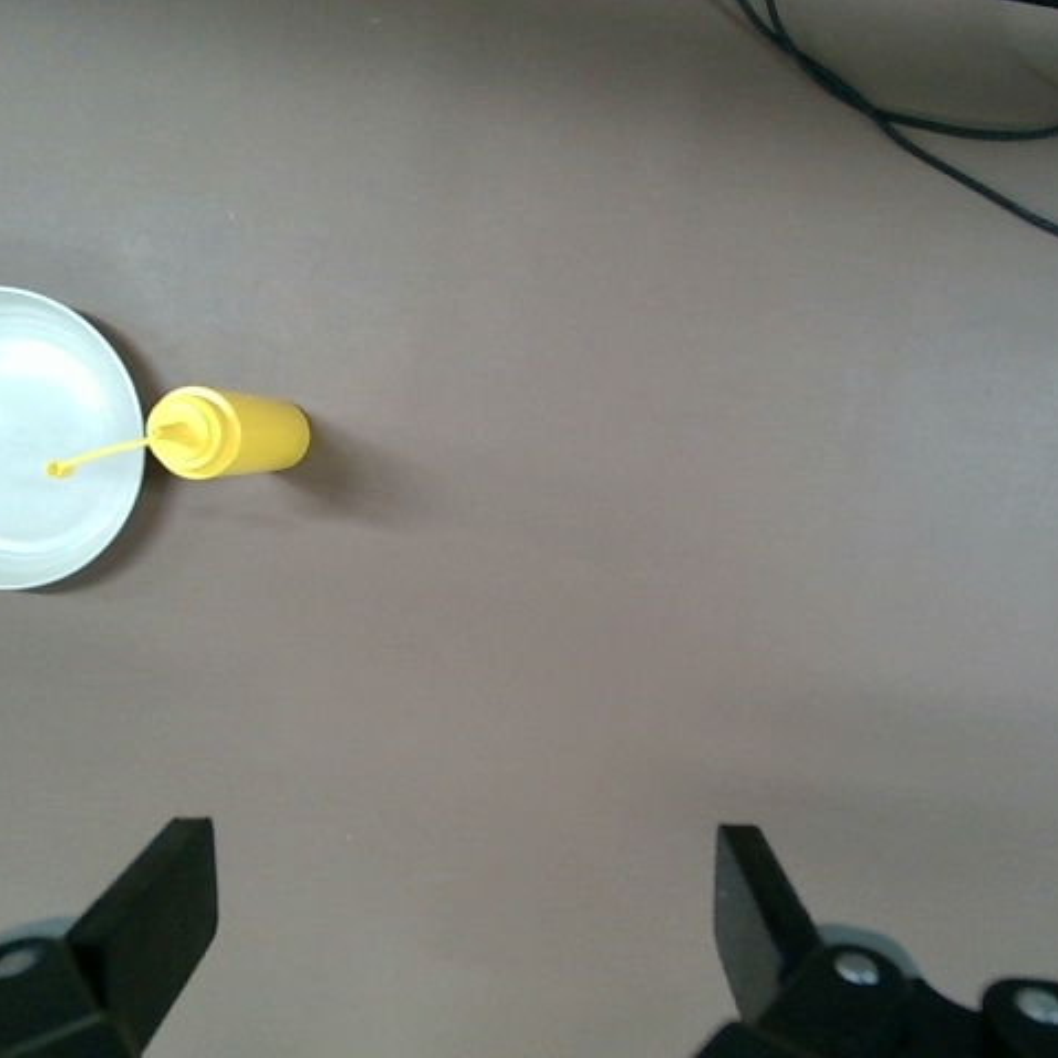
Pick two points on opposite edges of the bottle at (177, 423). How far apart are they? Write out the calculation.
Physical size ≈ 4.4 cm
Edges: (177, 389), (177, 475)
Size in the image = 475 - 389 = 86 px
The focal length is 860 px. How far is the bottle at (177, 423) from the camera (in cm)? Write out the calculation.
Depth = focal length · physical size / size in the image = 860 · 4.4 / 86 = 44.0 cm
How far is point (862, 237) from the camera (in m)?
0.55
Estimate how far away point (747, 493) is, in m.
0.57
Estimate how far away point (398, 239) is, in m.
0.56
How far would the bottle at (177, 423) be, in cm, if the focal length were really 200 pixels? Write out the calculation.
Depth = focal length · physical size / size in the image = 200 · 4.4 / 86 = 10.2 cm
